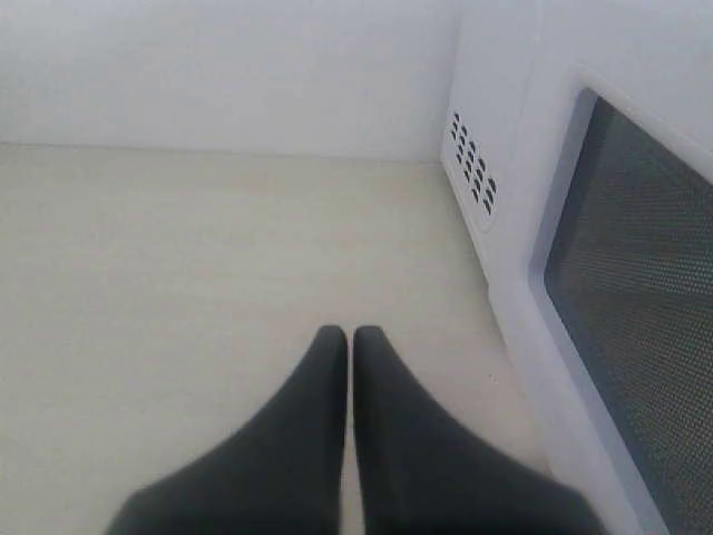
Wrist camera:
Is a vent grille in the frame?

Yes

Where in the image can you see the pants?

I can't tell, because I don't see any pants.

